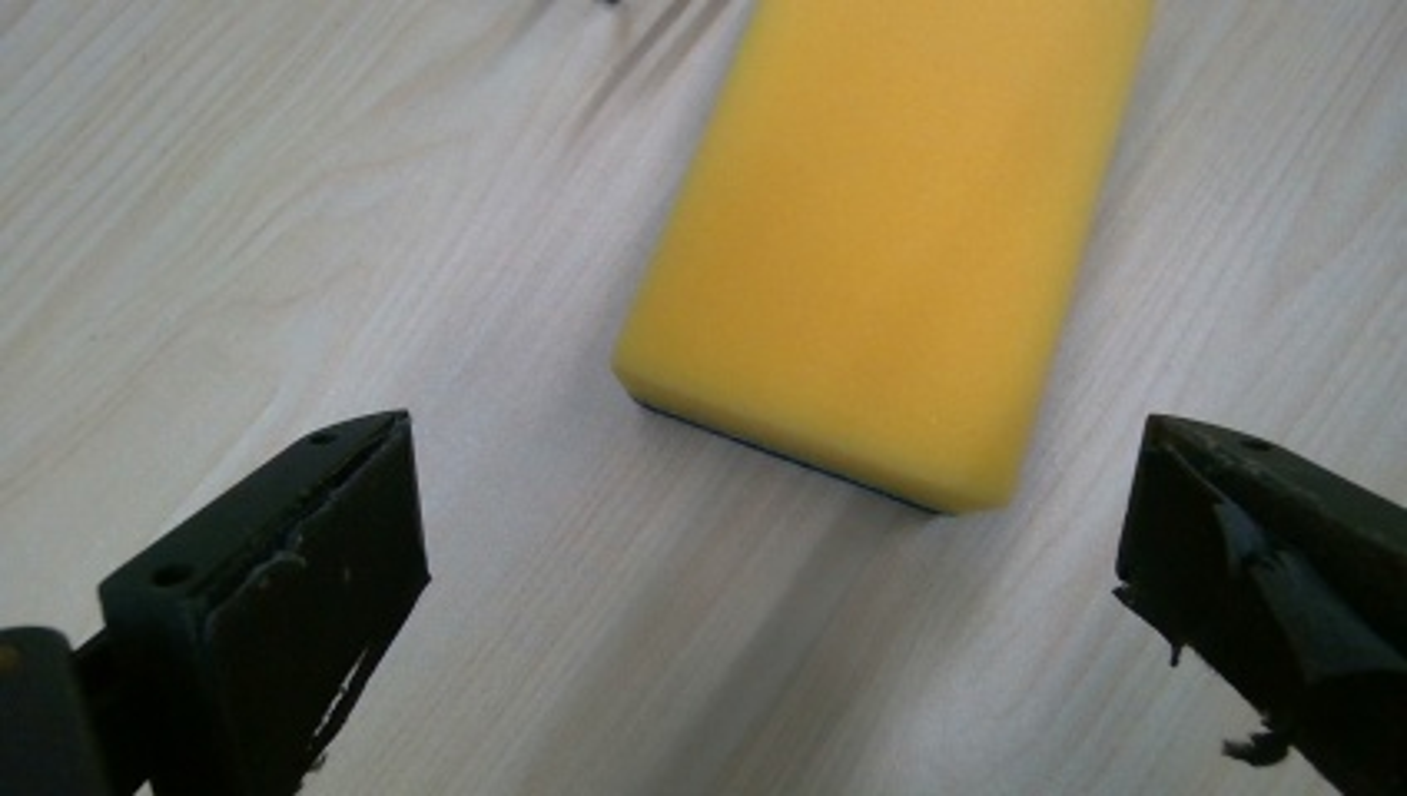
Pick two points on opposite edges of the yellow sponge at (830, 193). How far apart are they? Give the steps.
True size ≈ 6.9 cm
Edges: (697, 155), (1076, 265)
Apparent size = √((1076 − 697)² + (265 − 155)²) = 395 px
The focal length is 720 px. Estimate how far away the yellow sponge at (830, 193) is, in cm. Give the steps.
Distance from the camera = focal length × true size / apparent size = 720 × 6.9 / 395 = 12.6 cm
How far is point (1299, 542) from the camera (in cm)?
6.7
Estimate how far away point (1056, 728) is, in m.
0.14
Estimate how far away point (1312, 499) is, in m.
0.07
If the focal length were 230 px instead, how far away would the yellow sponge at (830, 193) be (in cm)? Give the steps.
Distance from the camera = focal length × true size / apparent size = 230 × 6.9 / 395 = 4.0 cm
